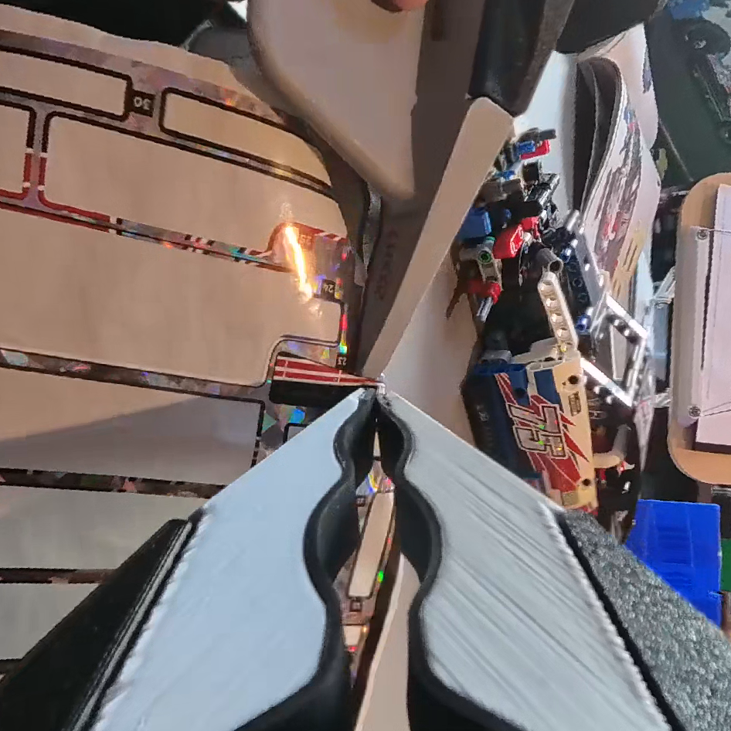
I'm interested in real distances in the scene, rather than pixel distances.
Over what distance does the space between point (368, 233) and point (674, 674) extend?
11.3 centimetres

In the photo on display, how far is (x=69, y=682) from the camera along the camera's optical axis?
66 mm

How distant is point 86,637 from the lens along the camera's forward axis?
0.072m

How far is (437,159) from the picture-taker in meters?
0.140

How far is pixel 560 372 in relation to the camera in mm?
286

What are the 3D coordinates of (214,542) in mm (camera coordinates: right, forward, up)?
(-22, 89, -27)

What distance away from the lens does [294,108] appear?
0.129 metres

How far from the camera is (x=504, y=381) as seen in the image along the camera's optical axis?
295 mm

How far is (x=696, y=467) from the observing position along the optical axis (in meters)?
0.667

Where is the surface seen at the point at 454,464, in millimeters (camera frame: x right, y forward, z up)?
(16, 107, -18)

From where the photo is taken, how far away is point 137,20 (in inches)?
6.96

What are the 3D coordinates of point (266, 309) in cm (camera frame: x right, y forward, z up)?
(-2.0, 13.2, 1.0)

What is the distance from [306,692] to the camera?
0.064m
